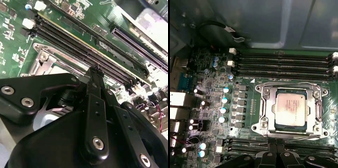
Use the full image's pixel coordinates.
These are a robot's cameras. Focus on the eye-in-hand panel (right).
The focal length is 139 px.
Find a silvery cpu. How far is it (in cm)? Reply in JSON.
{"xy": [290, 109], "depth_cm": 18.4}
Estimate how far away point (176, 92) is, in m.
0.19
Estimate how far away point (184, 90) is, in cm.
20.3
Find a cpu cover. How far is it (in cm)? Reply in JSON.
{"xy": [317, 105], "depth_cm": 18.5}
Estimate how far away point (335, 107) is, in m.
0.19
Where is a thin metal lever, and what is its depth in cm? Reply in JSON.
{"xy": [312, 136], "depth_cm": 17.9}
